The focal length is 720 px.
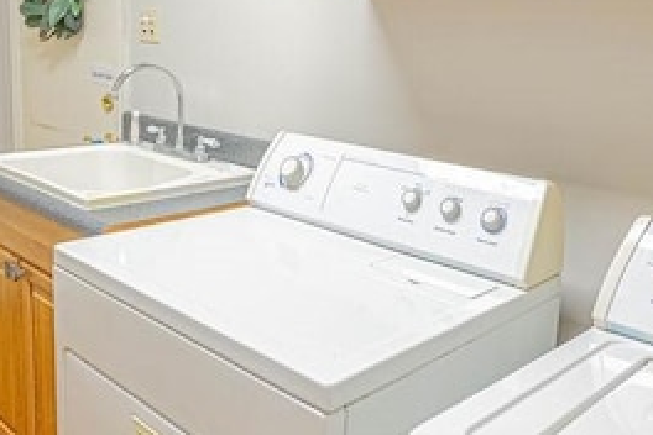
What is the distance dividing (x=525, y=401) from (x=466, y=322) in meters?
0.20

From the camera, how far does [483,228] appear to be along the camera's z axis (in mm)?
1281

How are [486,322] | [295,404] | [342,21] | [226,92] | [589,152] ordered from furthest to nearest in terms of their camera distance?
[226,92] → [342,21] → [589,152] → [486,322] → [295,404]

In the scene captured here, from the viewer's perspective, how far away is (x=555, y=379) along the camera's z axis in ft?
3.18

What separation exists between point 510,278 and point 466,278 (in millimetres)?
80

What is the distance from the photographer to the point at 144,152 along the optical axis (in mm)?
2294

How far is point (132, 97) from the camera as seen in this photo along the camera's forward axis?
8.24 feet

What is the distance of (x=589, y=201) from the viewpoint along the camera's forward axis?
1.40 metres

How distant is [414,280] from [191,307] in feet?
1.30

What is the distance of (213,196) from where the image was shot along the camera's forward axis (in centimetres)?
177

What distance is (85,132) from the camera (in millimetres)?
2721

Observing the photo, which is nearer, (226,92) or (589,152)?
(589,152)

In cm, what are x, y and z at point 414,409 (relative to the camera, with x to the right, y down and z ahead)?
(12, 26, 101)

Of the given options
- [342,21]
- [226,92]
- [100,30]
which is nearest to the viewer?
[342,21]

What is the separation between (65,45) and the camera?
2745 millimetres

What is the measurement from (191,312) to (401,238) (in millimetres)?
478

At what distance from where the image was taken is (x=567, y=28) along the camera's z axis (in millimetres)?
1390

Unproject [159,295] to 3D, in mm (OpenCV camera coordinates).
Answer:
(-265, 120, 1124)

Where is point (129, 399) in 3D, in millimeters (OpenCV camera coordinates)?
(-335, 304, 1214)

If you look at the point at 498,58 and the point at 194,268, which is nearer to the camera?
the point at 194,268

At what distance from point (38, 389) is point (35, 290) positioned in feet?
0.87

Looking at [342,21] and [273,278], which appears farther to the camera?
[342,21]

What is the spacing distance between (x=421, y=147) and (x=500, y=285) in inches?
20.3
